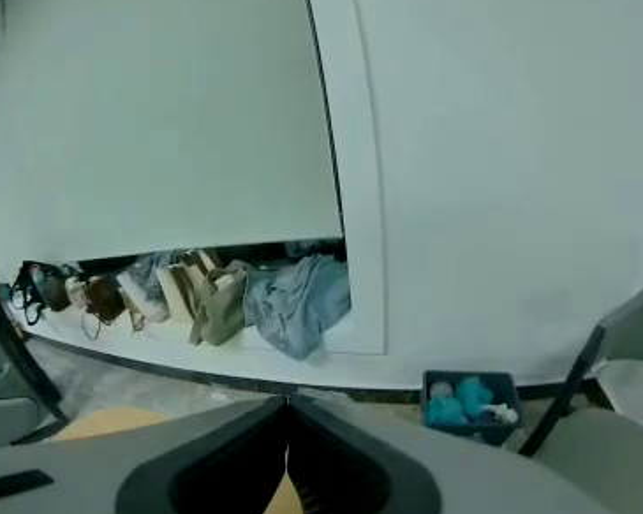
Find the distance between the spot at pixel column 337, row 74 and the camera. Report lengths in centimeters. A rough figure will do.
54 cm
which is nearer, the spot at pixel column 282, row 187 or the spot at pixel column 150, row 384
the spot at pixel column 282, row 187
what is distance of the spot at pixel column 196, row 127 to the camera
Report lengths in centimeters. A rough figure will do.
82 cm
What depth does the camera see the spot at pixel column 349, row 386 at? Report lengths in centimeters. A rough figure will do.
94 cm
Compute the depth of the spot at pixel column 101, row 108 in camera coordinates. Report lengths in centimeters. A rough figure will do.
82 cm
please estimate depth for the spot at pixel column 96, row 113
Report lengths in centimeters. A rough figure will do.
83 cm
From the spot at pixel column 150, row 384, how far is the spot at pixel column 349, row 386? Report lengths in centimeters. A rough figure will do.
101 cm
